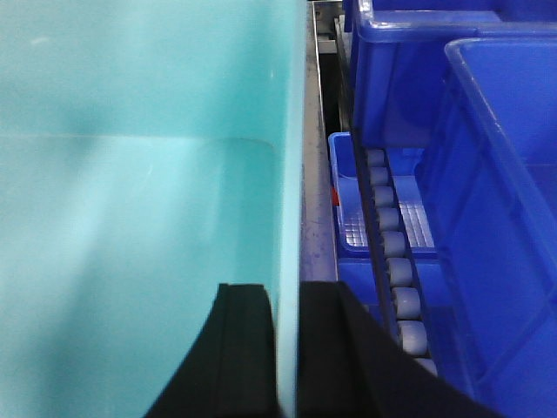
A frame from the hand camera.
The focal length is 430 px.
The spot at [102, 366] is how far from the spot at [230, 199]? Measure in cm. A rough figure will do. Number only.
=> 10
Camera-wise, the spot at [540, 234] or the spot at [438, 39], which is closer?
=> spot at [540, 234]
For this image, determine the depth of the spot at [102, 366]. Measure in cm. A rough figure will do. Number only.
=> 21
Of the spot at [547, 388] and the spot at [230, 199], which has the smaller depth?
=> spot at [230, 199]
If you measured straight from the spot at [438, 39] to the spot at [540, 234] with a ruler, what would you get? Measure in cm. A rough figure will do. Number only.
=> 28
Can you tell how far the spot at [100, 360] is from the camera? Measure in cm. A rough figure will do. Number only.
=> 21
